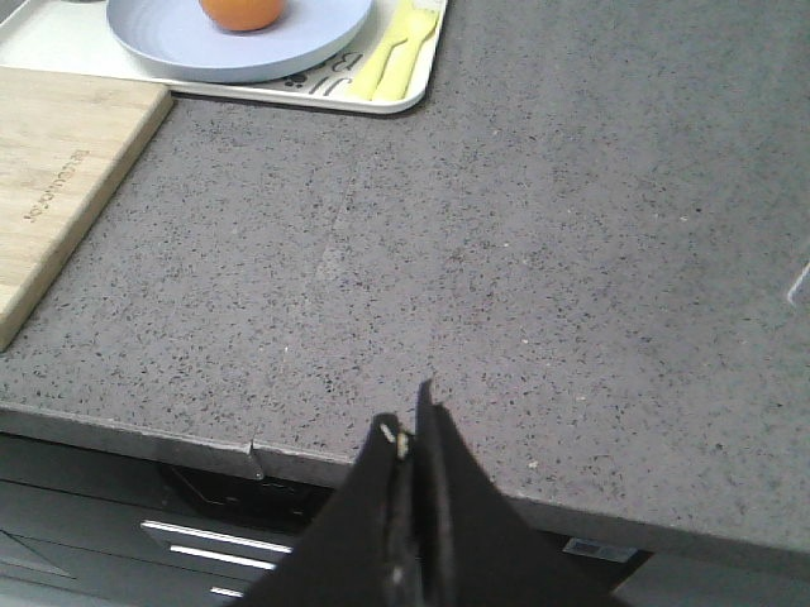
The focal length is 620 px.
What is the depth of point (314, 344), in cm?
35.1
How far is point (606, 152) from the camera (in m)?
0.454
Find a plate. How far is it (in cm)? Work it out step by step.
Position in the image: (170, 34)
Endpoints: (119, 41), (349, 41)
Span in the image = 349 - 119 = 230 px
Actual span: about 18.6 cm
Depth = focal length * actual span / span in the image = 620 * 18.6 / 230 = 50.1 cm
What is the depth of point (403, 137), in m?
0.464
